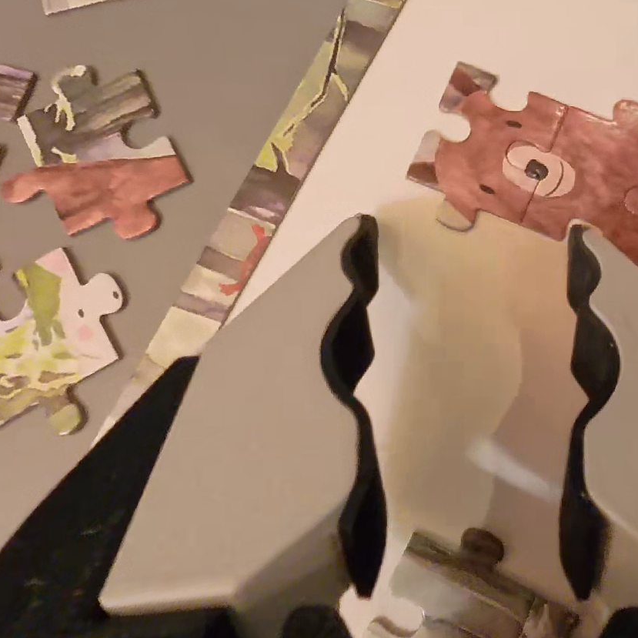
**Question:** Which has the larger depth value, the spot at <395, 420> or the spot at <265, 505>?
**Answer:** The spot at <395, 420>.

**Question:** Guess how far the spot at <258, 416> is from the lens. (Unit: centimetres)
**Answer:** 9.0 centimeters.

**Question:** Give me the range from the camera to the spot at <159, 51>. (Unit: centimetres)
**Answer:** 17.5 centimeters.

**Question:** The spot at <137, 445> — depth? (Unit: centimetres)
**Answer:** 8.9 centimeters.

